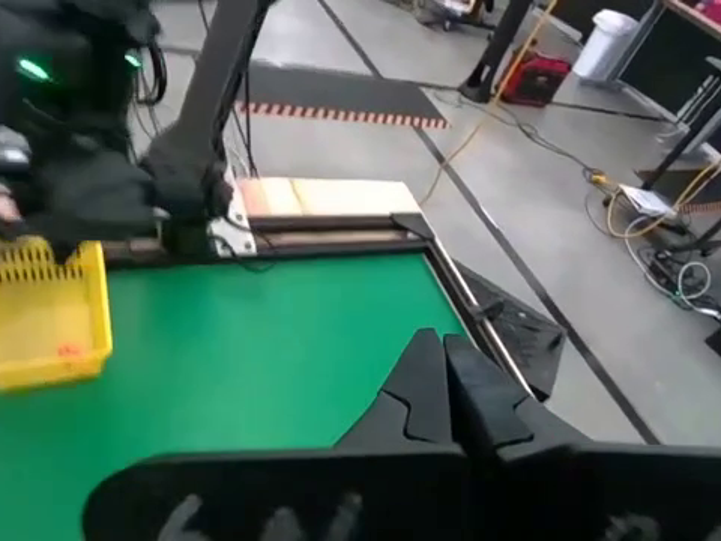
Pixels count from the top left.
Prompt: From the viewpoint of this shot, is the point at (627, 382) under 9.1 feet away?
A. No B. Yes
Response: B

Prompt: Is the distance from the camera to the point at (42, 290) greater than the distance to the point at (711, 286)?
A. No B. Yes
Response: A

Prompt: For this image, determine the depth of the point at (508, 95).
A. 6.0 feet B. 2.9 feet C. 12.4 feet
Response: C

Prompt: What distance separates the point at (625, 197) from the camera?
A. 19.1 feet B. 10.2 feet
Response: B

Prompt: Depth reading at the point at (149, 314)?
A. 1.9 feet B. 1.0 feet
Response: A

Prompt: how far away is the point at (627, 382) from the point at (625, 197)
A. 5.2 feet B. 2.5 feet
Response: A

